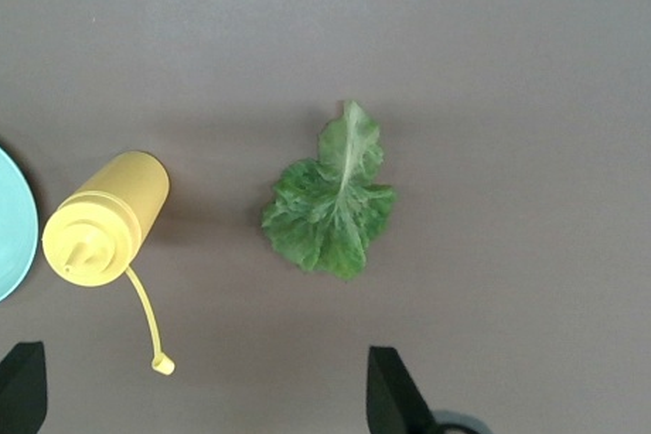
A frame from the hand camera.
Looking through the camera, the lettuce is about 51 cm away.
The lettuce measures 14 cm across.
